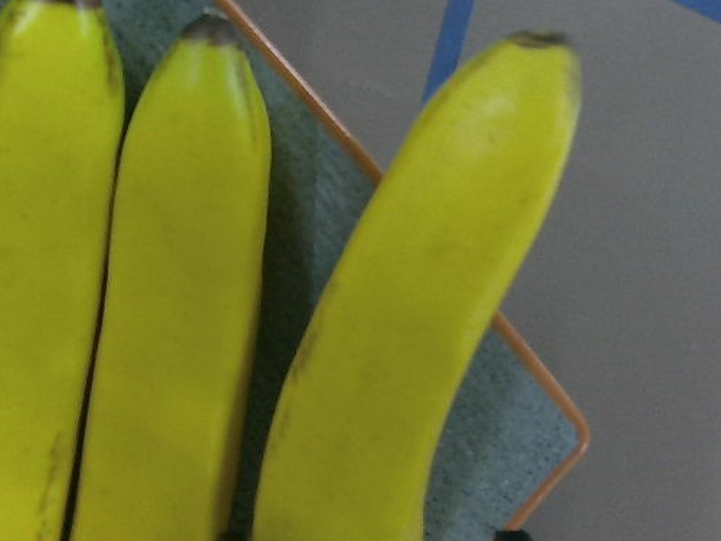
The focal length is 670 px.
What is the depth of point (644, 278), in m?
0.275
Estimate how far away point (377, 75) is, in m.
0.239
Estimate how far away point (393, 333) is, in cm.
13.1
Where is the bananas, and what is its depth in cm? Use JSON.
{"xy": [176, 311], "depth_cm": 14.7}
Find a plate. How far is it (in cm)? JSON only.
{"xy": [304, 199], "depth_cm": 17.6}
